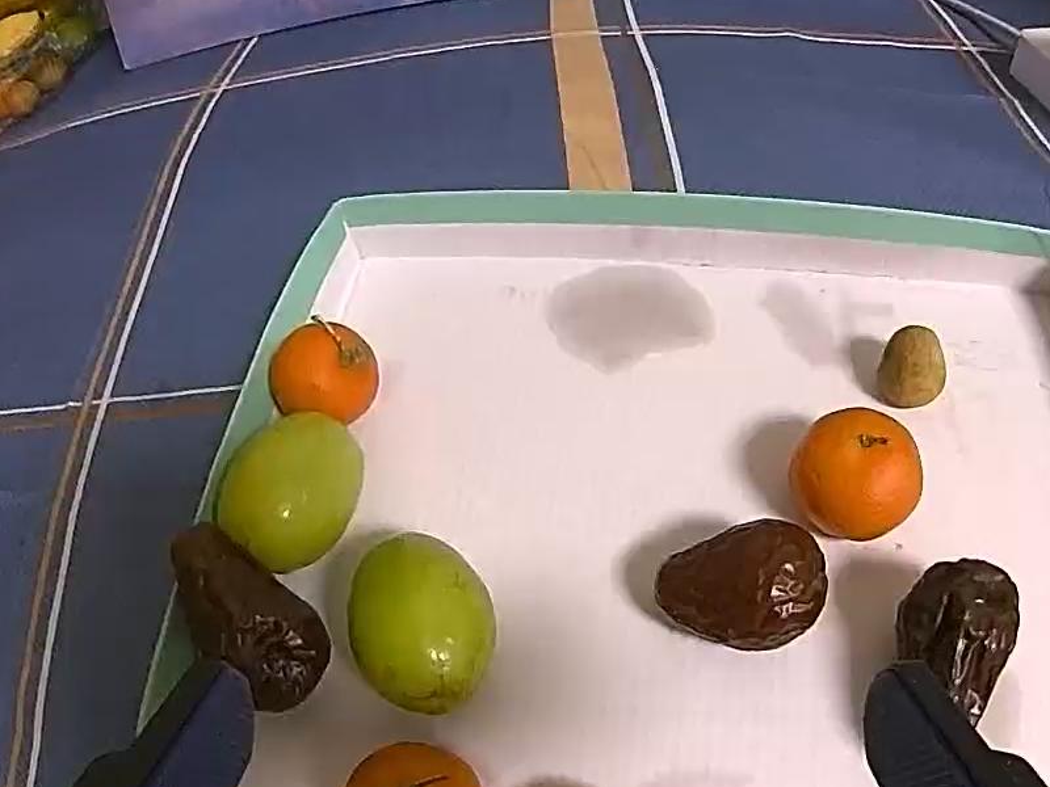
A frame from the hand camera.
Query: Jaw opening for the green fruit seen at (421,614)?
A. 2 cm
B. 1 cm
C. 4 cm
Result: C
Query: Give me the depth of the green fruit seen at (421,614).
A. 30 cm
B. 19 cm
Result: B
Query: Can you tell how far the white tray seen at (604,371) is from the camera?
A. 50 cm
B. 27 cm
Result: B
